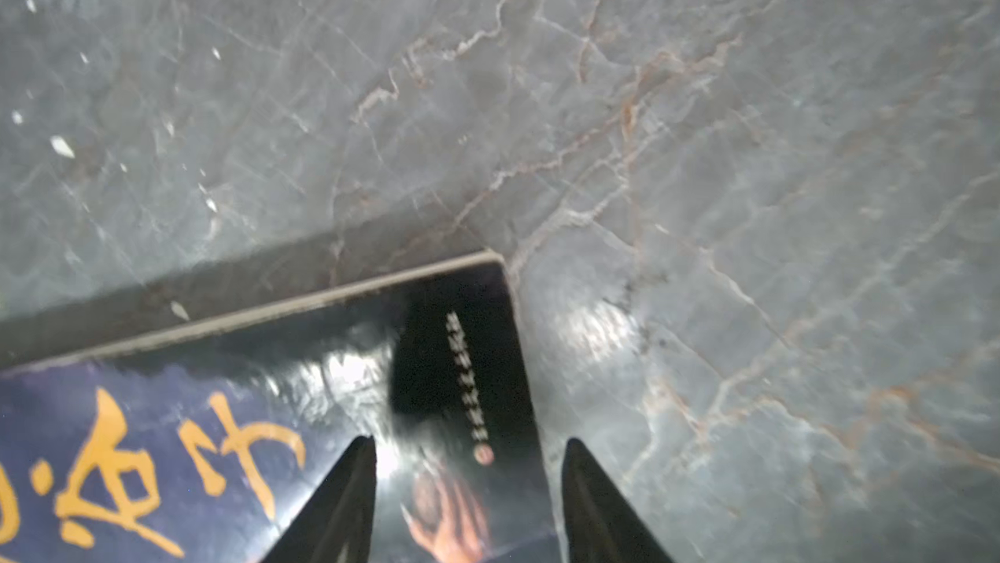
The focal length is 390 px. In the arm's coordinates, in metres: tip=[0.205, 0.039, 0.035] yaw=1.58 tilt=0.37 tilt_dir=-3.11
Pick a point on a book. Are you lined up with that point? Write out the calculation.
Book: pixel (139, 457)
Going straight down, the gripper lands at: (474, 412)
Error right in the picture ≈ -0.096 m
Error up in the picture ≈ -0.012 m
Picture right, in the arm's axes = (cos(yaw), sin(yaw)) = (cos(1.58), sin(1.58)) = (-0.009, 1.000)
Picture up, in the arm's axes = (-sin(yaw), cos(yaw)) = (-1.000, -0.009)
Move = error right × picture right + error up × picture up = -0.096 × (-0.009, 1.000) + (-0.012) × (-1.000, -0.009) = (0.013, -0.096) m
Goal = tip + move = (0.205, 0.039) + (0.013, -0.096) = (0.218, -0.057) m
Length of the move = √(0.013² + (-0.096)²) = 0.097 m
Lined up (within 0.02 m)? 0.097 ≥ 0.02, so no
